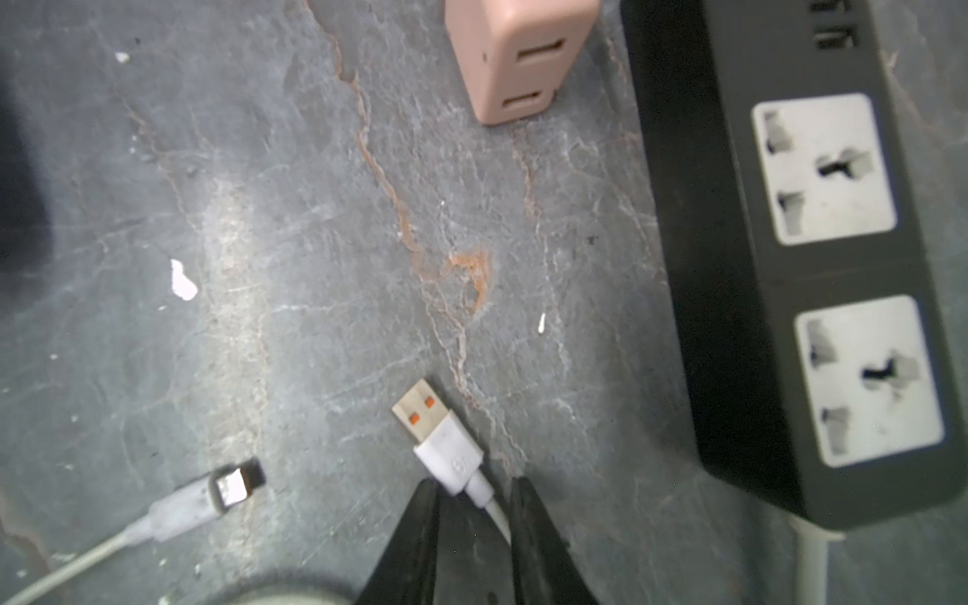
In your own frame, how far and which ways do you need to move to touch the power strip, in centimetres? Right: 8.3 cm / up: 3.2 cm / back: 0.0 cm.
